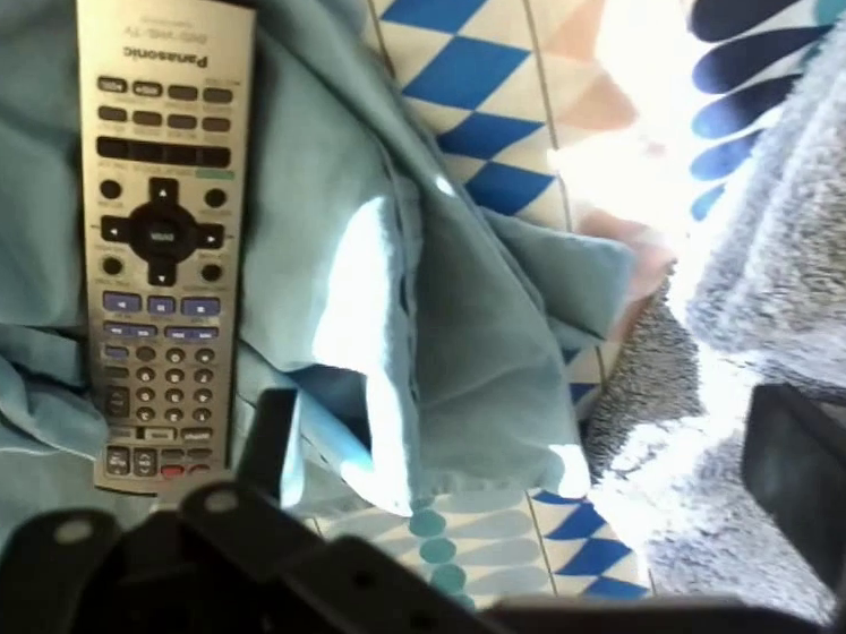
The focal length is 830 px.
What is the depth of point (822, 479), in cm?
13.2
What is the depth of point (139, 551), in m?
0.111
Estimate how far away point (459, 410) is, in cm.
33.6
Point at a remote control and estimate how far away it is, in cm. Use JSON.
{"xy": [167, 39], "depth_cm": 23.4}
